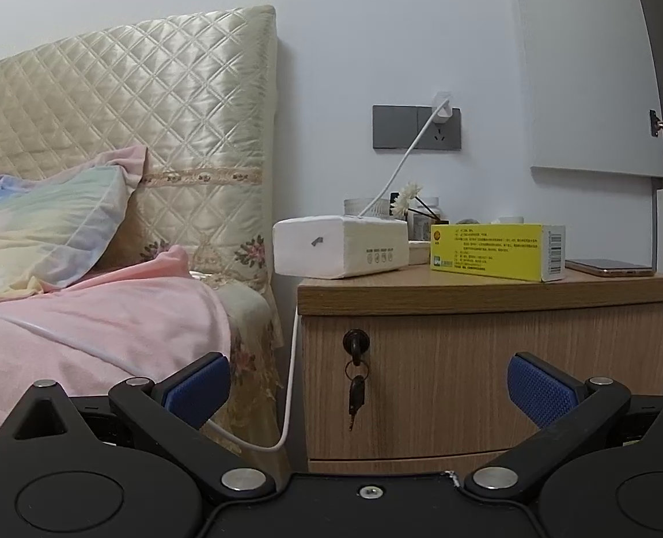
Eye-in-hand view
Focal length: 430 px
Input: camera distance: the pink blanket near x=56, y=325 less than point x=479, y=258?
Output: Yes.
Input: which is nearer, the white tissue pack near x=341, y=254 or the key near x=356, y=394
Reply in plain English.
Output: The key is nearer the lens.
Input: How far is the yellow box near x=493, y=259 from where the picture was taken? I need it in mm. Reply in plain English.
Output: The camera is 397 mm from the yellow box near x=493, y=259.
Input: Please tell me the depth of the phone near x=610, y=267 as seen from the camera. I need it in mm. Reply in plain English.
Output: Somewhere near 372 mm.
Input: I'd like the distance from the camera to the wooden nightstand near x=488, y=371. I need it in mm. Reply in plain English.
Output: I'd estimate 367 mm.
